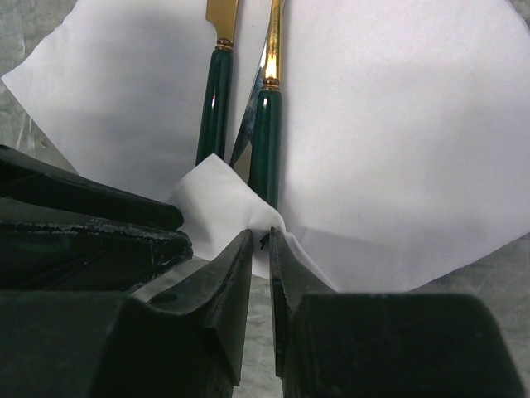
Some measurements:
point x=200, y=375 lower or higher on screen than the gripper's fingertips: lower
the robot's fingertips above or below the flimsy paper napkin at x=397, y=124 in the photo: below
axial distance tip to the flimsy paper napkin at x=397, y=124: 2.7 cm
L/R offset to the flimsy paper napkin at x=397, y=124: right: 5.7 cm
